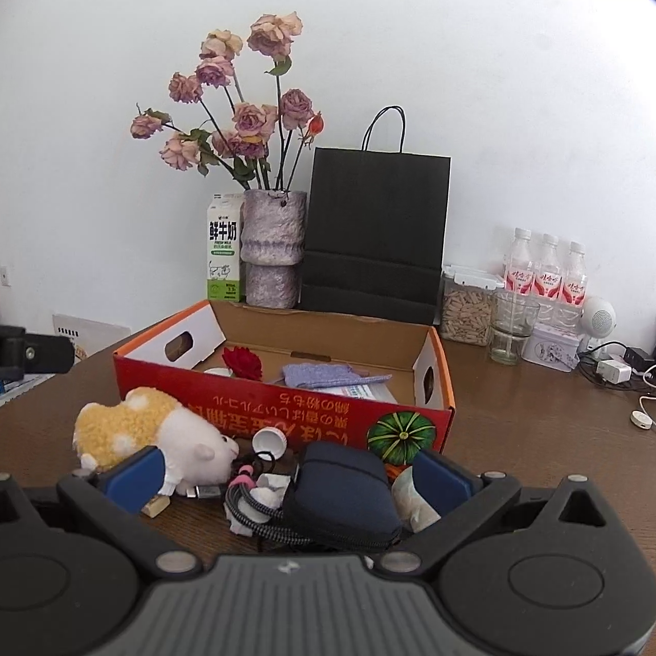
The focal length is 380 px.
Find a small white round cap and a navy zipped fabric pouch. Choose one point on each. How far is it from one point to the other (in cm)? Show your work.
Small white round cap: pixel (270, 440), depth: about 33.9 cm
Navy zipped fabric pouch: pixel (340, 494), depth: about 21.1 cm
Gap across the image: about 4.7 cm
Depth gap = 33.9 - 21.1 = 12.8 cm
Straight-line distance = sqrt(gap across the image^2 + depth gap^2) = sqrt(4.7^2 + 12.8^2) = 13.6 cm
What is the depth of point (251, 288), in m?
0.776
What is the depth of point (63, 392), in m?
0.427
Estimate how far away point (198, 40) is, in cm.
68.4
